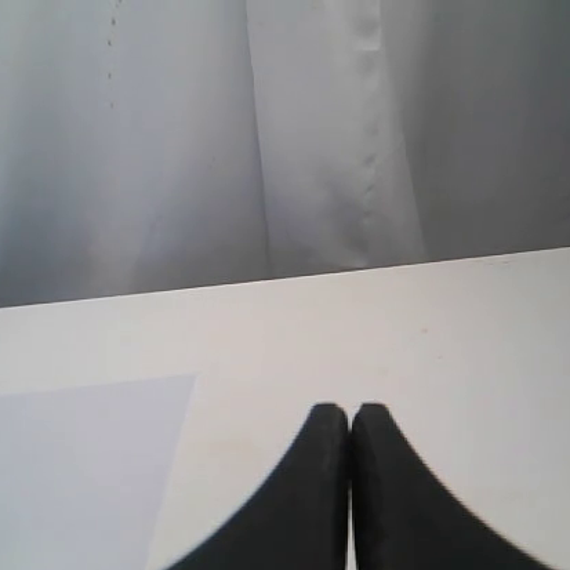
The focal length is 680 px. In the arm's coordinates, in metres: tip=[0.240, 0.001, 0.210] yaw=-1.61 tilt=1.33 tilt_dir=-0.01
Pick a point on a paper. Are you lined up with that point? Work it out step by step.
Paper: at (32, 490)
Where the gripper would land if lowered vertically: below the image
Offset right in the image ≈ -0.227 m
Offset up in the image ≈ 0.230 m
Image right, in the arm's axes = (cos(yaw), sin(yaw)) = (cos(-1.61), sin(-1.61)) = (-0.039, -0.999)
Image up, in the arm's axes = (-sin(yaw), cos(yaw)) = (0.999, -0.039)
Move = offset right × image right + offset up × image up = -0.227 × (-0.039, -0.999) + 0.230 × (0.999, -0.039) = (0.239, 0.218) m
Goal = tip + move = (0.240, 0.001) + (0.239, 0.218) = (0.479, 0.219) m
Length of the move = √(0.239² + 0.218²) = 0.323 m
Lined up (within 0.02 m)? 0.323 ≥ 0.02, so no
